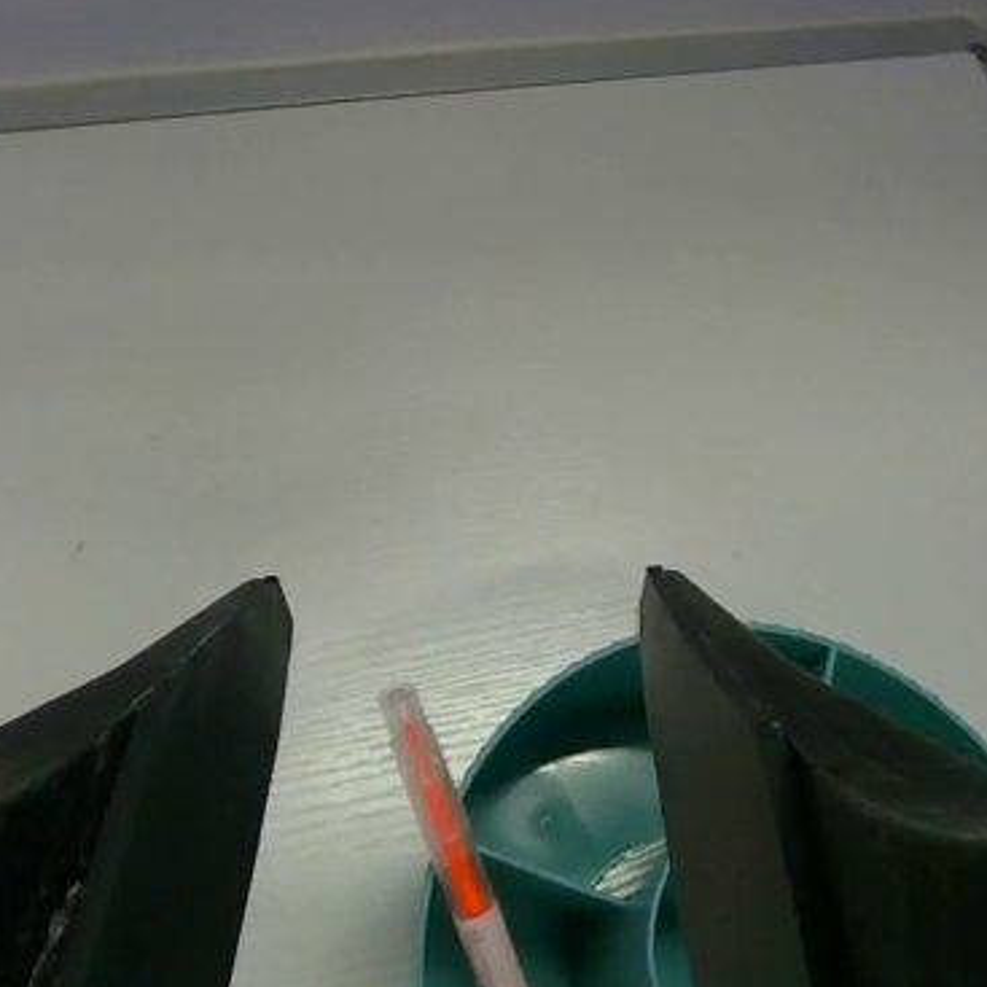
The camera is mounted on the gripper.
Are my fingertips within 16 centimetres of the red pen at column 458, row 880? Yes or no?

Yes.

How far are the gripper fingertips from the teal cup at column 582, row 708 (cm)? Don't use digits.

Twelve centimetres.

